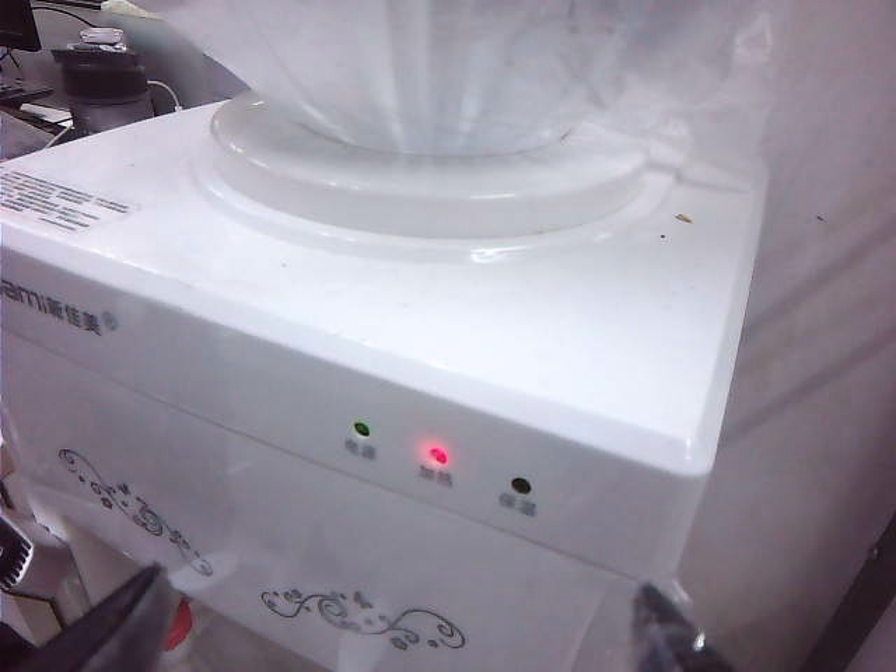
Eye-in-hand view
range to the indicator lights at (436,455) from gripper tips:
77 mm
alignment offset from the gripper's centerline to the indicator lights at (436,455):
right 2 mm and down 37 mm
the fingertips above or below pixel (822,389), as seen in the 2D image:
below
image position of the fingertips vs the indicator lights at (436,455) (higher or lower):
lower
